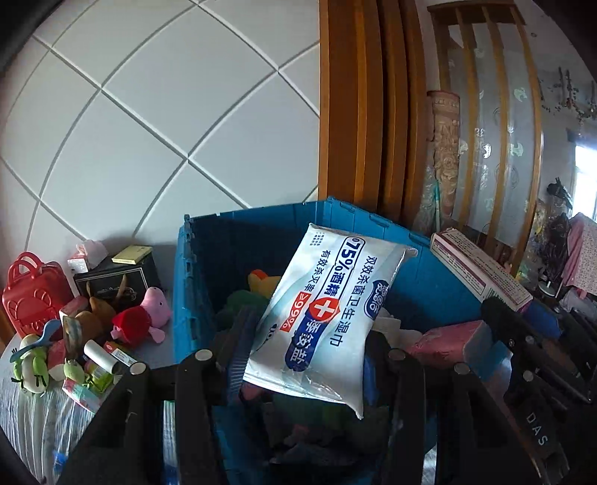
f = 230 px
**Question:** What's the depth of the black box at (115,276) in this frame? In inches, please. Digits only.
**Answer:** 19.6

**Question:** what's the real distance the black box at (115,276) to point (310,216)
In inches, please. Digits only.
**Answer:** 23.4

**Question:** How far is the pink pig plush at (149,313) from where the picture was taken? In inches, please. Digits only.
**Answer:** 19.8

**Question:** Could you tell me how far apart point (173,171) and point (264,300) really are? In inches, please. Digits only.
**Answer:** 18.9

